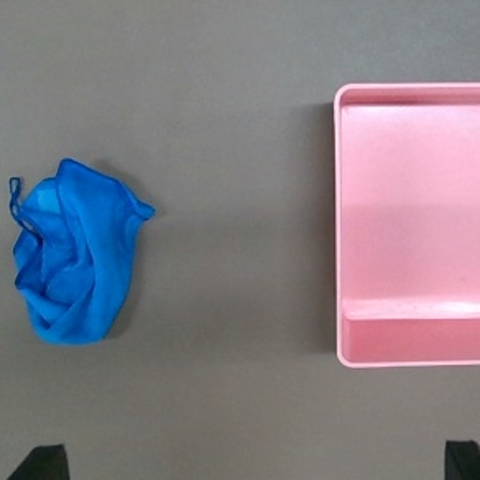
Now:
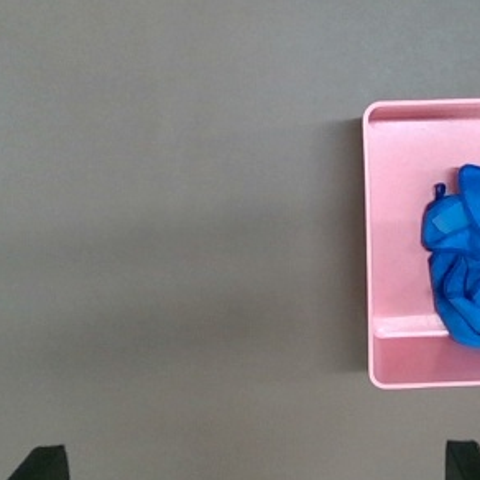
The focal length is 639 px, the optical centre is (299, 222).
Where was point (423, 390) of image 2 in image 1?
[391, 372]
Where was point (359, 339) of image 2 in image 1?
[328, 320]
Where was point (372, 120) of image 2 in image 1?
[344, 104]
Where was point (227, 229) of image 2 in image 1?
[200, 210]
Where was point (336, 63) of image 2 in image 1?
[310, 47]
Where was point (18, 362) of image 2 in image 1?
out of view
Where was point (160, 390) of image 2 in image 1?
[132, 369]
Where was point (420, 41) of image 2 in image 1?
[393, 27]
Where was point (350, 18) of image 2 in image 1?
[325, 3]
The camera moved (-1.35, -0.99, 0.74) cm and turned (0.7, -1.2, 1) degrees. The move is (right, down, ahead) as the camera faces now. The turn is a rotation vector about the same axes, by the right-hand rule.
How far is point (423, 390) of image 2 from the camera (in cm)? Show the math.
Match in image 1: (391, 372)
Lens distortion: small
With the camera's turn undone = (391, 372) rotated by (-0.7, 1.2, -1) degrees = (408, 379)
Disparity in x = 408 - 423 = -15 px
Pixels from centre = 408 - 299 = 109 px
Depth = (focal length × move right - pixels from centre × move ahead) / disparity = (639 × (-1.35) - 109 × 0.74) / (-15) = (-862.65 - 80.66) / (-15) = -943.31 / (-15) = 62.9 cm
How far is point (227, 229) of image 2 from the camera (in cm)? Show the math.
Match in image 1: (200, 210)
Lens distortion: small
With the camera's turn undone = (200, 210) rotated by (-0.7, 1.2, -1) degrees = (214, 219)
Disparity in x = 214 - 227 = -13 px
Pixels from centre = 214 - 299 = -85 px
Depth = (focal length × move right - pixels from centre × move ahead) / disparity = (639 × (-1.35) - (-85) × 0.74) / (-13) = (-862.65 - (-62.9)) / (-13) = -799.75 / (-13) = 61.5 cm
